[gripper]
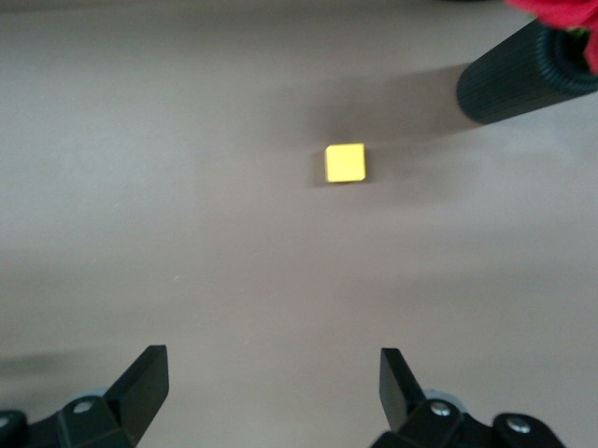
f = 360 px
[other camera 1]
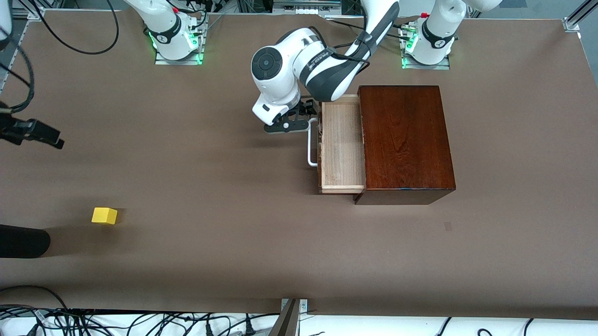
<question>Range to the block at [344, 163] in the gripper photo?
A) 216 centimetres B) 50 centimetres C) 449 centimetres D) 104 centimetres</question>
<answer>B</answer>
